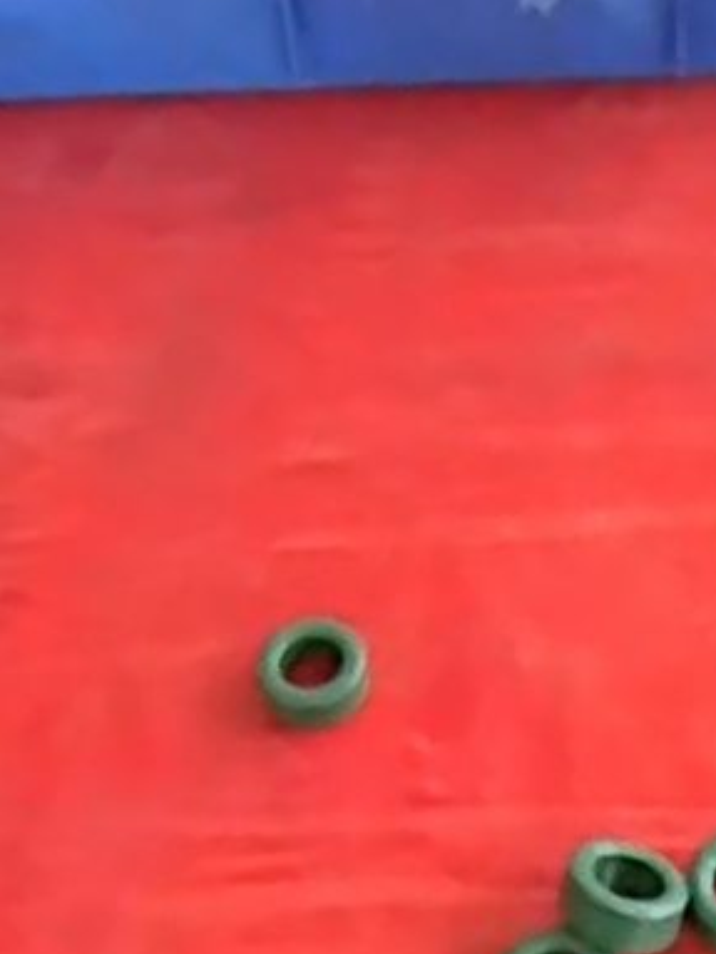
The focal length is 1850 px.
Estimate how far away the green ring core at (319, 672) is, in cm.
53.1
